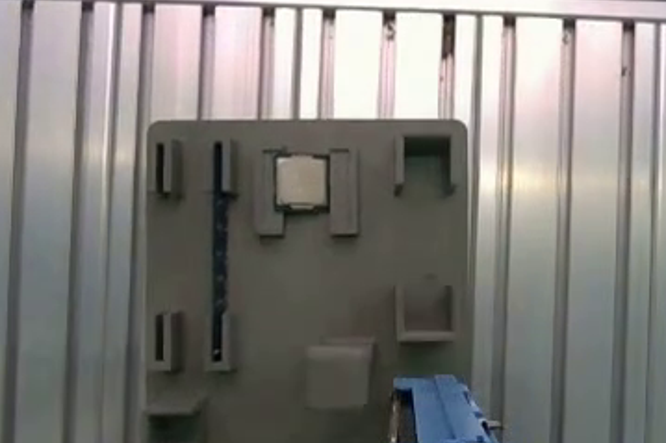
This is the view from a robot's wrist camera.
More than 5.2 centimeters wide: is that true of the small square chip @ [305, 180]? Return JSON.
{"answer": false}
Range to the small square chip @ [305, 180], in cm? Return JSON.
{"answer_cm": 46.9}
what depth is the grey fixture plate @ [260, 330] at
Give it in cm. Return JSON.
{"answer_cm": 47.4}
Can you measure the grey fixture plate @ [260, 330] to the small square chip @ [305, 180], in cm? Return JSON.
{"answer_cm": 10.0}
